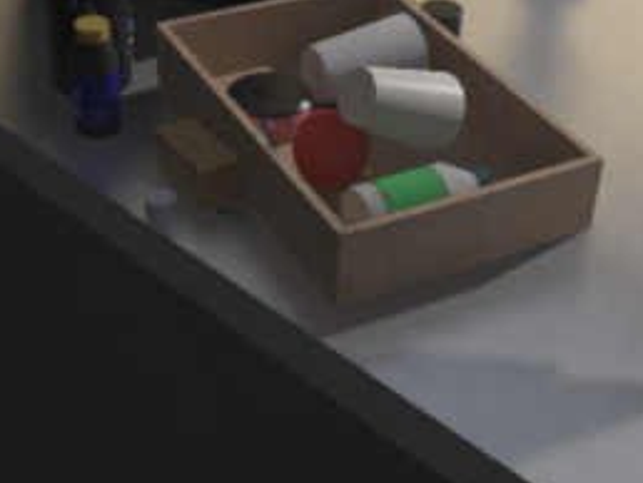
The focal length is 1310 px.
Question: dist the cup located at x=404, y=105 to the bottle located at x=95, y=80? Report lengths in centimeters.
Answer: 29.3 centimetres.

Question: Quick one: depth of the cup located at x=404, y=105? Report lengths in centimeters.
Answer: 114.3 centimetres.

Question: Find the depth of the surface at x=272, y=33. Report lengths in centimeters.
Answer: 135.1 centimetres.

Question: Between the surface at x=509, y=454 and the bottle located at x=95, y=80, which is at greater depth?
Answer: The bottle located at x=95, y=80.

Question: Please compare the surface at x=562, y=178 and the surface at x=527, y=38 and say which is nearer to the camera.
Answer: The surface at x=562, y=178.

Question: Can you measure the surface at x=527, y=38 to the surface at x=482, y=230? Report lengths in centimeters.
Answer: 42.0 centimetres.

